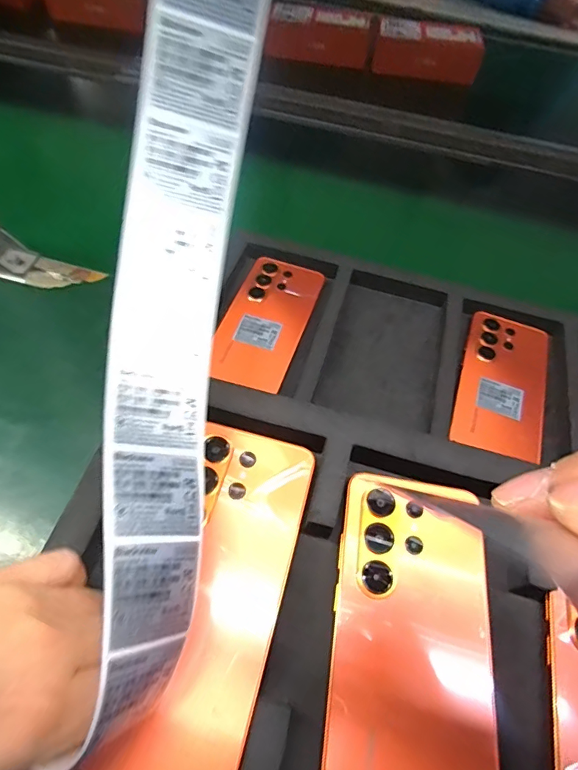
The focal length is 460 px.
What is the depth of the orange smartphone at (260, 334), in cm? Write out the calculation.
Edges: (289, 263), (237, 386)
Real size across the view: about 13.1 cm
Apparent size = sqrt((289 - 237)^2 + (386 - 263)^2) = 134 px
Distance = focal length * real size / apparent size = 460 * 13.1 / 134 = 45.0 cm
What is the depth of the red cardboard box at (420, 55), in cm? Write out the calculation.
Edges: (374, 43), (482, 58)
Real size across the view: about 20.1 cm
Apparent size = sqrt((482 - 374)^2 + (58 - 43)^2) = 109 px
Distance = focal length * real size / apparent size = 460 * 20.1 / 109 = 84.8 cm
